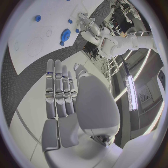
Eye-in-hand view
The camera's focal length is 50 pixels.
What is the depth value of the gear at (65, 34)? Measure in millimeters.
Approximately 155 mm.
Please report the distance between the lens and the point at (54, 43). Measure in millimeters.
Approximately 158 mm.
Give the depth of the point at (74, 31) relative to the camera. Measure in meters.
Approximately 0.198 m.
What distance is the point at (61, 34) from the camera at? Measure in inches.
Approximately 5.8 in.
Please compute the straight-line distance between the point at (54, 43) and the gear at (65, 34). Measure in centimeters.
Approximately 5.7 cm.
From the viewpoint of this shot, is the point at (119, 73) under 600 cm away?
Yes.
